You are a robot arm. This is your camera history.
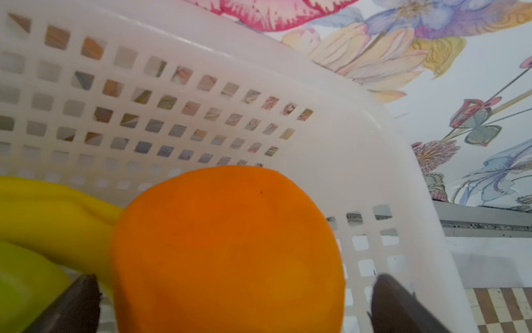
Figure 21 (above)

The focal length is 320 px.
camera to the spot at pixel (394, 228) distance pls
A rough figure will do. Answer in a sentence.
The photo places the spot at pixel (394, 228) at a depth of 16 cm.
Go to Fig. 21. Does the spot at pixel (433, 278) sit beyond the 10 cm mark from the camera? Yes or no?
yes
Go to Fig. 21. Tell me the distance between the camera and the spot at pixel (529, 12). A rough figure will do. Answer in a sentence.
The estimated depth of the spot at pixel (529, 12) from the camera is 16 cm.
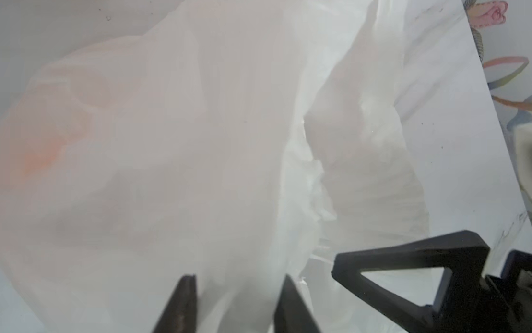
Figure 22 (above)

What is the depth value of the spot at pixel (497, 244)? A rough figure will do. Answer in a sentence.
From the viewpoint of this photo, the spot at pixel (497, 244) is 53 cm away.
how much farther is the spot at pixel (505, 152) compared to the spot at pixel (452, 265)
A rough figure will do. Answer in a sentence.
Measured from the camera, the spot at pixel (505, 152) sits behind the spot at pixel (452, 265) by 38 cm.
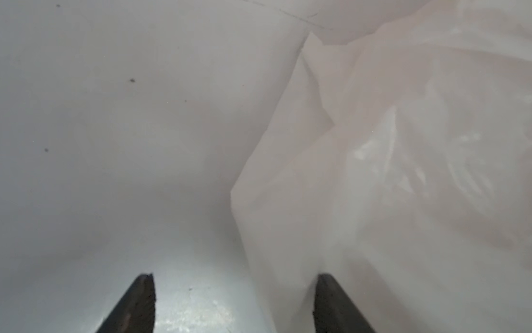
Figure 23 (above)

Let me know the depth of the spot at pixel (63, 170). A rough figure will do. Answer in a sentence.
Looking through the camera, the spot at pixel (63, 170) is about 10 cm away.
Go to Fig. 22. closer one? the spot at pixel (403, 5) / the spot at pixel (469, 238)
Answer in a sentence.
Looking at the spot at pixel (403, 5) and the spot at pixel (469, 238), what sits nearer the lens is the spot at pixel (403, 5).
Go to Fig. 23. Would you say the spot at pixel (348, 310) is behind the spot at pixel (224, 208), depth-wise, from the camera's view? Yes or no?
no
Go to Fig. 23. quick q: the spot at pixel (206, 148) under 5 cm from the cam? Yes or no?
no
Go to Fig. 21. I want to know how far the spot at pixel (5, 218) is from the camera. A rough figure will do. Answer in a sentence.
The spot at pixel (5, 218) is at a depth of 10 cm.
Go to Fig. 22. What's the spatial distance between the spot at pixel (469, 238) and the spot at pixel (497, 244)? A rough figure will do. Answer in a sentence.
Going straight from the spot at pixel (469, 238) to the spot at pixel (497, 244) covers 40 cm.
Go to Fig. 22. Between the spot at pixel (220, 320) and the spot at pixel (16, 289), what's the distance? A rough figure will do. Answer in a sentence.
From the spot at pixel (220, 320) to the spot at pixel (16, 289) it is 23 cm.
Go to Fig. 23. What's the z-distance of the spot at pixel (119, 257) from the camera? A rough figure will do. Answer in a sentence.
The spot at pixel (119, 257) lies at roughly 11 cm from the camera.
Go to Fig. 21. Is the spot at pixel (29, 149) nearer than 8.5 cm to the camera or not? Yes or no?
no
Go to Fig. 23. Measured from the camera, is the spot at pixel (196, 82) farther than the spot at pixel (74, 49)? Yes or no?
yes
